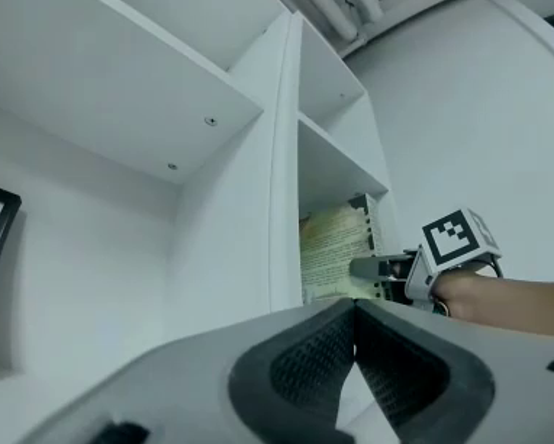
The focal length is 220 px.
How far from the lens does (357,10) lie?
0.808 m

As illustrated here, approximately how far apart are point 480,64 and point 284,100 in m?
0.941

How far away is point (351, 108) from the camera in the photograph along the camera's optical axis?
518 millimetres

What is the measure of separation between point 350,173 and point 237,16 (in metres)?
0.399

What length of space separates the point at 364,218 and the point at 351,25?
3.346 feet

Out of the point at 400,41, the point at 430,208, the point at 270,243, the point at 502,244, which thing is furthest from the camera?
the point at 400,41

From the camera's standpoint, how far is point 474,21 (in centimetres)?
48.4

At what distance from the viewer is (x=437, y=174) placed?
59.3 centimetres

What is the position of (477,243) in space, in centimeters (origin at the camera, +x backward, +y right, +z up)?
(-16.0, 19.8, -2.9)

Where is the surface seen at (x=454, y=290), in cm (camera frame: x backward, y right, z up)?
(-17.9, 18.1, -8.2)

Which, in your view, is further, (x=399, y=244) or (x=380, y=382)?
(x=399, y=244)

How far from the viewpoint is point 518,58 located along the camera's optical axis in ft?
1.127

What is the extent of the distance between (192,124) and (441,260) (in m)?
0.323

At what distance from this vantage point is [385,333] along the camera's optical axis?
0.077 m

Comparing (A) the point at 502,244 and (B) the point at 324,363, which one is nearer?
(B) the point at 324,363

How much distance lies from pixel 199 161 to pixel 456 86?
0.938 m

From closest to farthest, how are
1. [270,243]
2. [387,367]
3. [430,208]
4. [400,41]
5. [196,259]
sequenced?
[387,367], [270,243], [196,259], [430,208], [400,41]

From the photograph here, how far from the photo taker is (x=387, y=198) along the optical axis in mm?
386

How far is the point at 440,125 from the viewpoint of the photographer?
603 mm

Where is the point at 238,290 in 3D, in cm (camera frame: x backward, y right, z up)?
(-19.6, -3.4, -5.9)

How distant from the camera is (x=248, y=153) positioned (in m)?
0.233

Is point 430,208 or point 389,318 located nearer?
point 389,318

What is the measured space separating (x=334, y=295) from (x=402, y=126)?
0.761m
